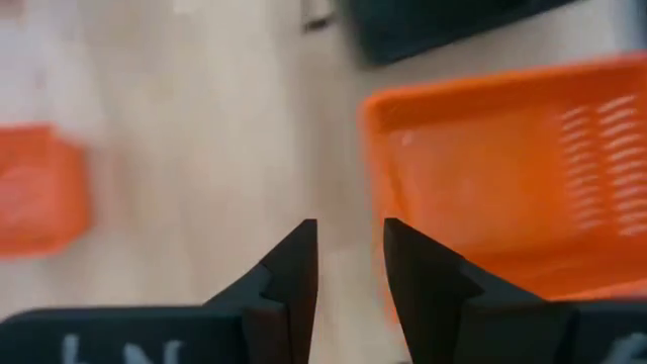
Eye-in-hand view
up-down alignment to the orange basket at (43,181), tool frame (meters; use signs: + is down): +0.05
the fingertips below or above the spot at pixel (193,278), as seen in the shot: above
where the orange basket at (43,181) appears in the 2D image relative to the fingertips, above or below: above
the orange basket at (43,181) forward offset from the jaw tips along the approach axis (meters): 0.20
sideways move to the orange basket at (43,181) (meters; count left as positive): +0.28
